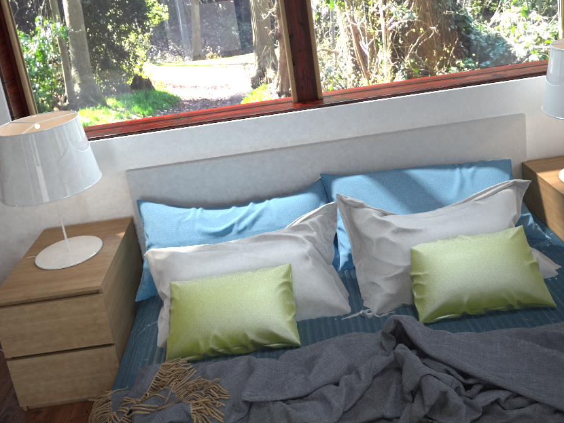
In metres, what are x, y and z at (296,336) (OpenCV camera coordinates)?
(0.05, 0.42, 2.14)

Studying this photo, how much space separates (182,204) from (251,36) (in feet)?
2.81

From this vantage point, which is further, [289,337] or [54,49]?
[54,49]

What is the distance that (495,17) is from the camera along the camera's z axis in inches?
106

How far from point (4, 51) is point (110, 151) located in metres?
0.67

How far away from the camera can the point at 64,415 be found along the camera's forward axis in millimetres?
2481

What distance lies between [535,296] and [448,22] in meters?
1.30

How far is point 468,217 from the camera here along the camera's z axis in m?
2.33

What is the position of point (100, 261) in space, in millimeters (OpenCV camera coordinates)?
(-745, 198, 2487)

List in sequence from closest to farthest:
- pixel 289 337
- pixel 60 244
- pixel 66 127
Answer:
pixel 289 337 < pixel 66 127 < pixel 60 244

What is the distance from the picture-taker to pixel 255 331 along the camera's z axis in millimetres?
2126

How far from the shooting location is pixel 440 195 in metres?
2.62

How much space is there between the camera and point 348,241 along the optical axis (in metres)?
2.58

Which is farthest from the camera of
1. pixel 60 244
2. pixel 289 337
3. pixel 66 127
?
pixel 60 244

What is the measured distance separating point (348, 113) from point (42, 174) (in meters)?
1.34

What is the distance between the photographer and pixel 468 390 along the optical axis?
1.75 m

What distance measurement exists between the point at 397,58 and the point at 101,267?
1621 mm

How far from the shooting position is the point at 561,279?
7.57 feet

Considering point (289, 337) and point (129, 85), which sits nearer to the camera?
point (289, 337)

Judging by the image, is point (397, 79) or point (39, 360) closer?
point (39, 360)

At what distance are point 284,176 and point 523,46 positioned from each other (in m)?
1.30

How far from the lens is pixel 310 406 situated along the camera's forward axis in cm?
172

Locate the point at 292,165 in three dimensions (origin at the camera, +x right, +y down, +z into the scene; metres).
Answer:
(0.05, -0.22, 2.77)
